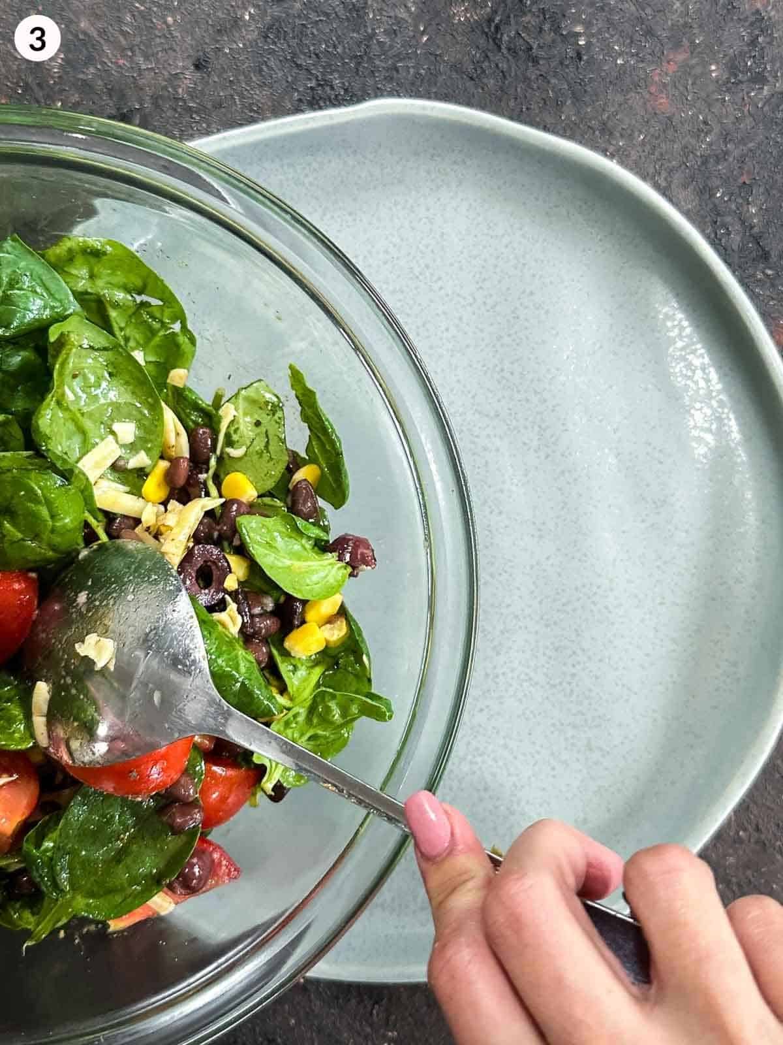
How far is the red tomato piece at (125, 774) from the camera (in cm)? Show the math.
Edge pixels: (64, 769), (192, 740)
True size ≈ 3.4 cm
Apparent size = sqrt((192 - 64)^2 + (769 - 740)^2) = 131 px
Focal length ≈ 1200 px
Distance from the camera = focal length * true size / apparent size = 1200 * 3.4 / 131 = 31.1 cm
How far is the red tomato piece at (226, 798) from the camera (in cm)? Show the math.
Edge pixels: (211, 756), (211, 830)
True size ≈ 2.1 cm
Apparent size = 830 - 756 = 74 px
Distance from the camera = focal length * true size / apparent size = 1200 * 2.1 / 74 = 34.1 cm
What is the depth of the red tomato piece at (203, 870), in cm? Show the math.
Edge pixels: (112, 931), (212, 840)
True size ≈ 3.8 cm
Apparent size = sqrt((212 - 112)^2 + (931 - 840)^2) = 135 px
Distance from the camera = focal length * true size / apparent size = 1200 * 3.8 / 135 = 33.8 cm
